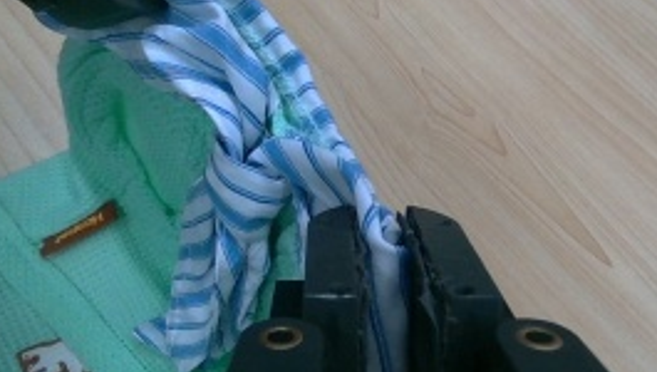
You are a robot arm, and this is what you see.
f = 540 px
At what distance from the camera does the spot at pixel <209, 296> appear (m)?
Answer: around 0.128 metres
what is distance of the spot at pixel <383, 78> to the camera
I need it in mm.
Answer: around 275 millimetres
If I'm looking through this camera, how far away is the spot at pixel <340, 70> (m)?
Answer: around 0.271 metres
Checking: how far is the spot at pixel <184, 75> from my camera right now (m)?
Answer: around 0.097 metres
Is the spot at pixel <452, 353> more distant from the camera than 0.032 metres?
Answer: yes
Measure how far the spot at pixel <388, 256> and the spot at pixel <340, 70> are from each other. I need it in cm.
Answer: around 19.4 centimetres
